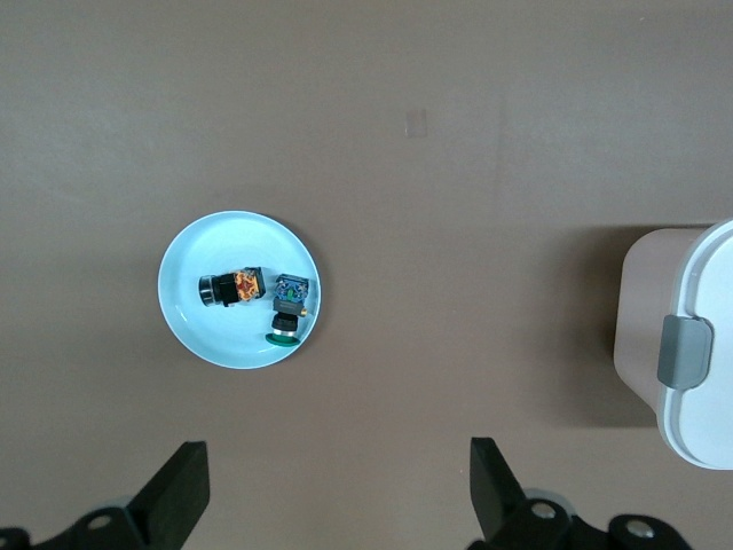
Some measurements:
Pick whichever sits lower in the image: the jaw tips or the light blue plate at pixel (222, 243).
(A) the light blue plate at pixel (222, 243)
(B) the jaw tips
(B)
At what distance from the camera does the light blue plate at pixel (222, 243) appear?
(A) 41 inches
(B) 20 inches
(B)
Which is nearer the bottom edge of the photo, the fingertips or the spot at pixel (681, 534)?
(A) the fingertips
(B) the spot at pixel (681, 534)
(B)
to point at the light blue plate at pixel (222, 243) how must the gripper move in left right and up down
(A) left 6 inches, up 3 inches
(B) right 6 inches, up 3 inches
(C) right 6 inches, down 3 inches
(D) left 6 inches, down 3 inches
(A)
